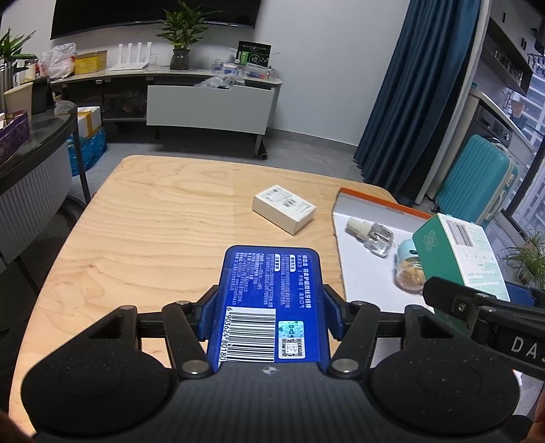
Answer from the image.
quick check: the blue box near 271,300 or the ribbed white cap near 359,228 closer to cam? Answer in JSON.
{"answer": "blue box"}
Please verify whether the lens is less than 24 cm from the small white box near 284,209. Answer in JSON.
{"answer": false}
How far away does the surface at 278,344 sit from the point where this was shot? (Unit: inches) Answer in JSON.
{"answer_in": 4.4}
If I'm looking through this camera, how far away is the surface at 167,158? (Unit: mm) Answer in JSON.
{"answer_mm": 453}
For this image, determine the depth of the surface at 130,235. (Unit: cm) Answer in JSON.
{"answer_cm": 29.0}
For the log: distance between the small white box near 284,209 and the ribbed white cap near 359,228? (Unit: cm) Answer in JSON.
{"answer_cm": 11.9}
